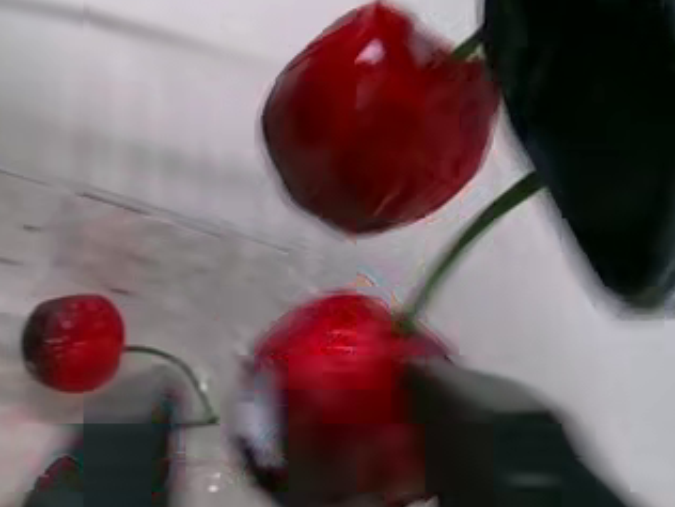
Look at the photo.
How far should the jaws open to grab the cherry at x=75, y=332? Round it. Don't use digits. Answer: Three centimetres
